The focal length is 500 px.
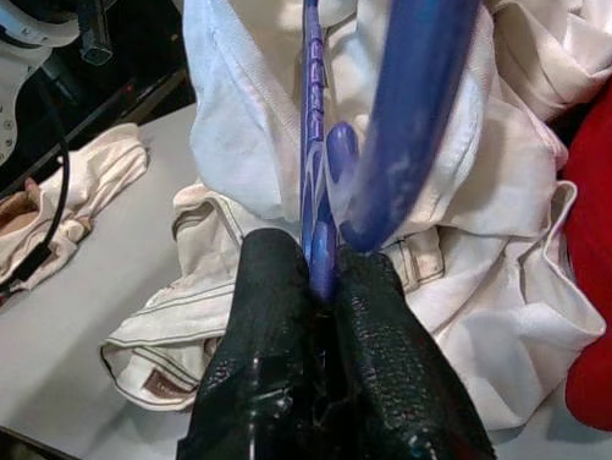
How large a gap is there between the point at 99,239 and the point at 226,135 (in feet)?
1.803

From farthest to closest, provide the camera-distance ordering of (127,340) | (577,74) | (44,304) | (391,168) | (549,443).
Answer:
(44,304)
(127,340)
(577,74)
(549,443)
(391,168)

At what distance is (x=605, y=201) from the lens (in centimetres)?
25.4

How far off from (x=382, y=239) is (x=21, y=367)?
23.31 inches

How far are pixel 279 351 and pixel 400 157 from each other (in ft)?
0.093

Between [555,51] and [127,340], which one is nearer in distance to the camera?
[555,51]

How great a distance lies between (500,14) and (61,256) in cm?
65.4

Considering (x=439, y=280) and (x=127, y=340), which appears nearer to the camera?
(x=439, y=280)

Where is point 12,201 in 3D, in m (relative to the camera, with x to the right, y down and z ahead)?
(-0.456, -0.044, 0.739)

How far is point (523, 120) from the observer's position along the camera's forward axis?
26.5cm

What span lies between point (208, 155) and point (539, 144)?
0.561 feet

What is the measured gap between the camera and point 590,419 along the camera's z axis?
0.212 metres

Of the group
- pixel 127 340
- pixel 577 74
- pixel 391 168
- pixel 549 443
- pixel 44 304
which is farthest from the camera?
pixel 44 304

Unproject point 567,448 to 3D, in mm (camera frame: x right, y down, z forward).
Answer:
(108, 90, 215)

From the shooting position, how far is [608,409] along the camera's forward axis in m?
0.210

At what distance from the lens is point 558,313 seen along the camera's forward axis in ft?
0.748

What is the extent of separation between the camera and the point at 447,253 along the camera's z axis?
0.949 ft

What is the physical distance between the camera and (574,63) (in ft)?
0.895

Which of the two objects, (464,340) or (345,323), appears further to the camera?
(464,340)

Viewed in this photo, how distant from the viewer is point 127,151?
86.8 cm

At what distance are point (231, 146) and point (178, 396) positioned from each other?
7.29 inches

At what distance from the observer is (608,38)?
0.890 feet

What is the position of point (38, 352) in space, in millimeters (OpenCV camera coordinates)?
(-298, 137, 536)
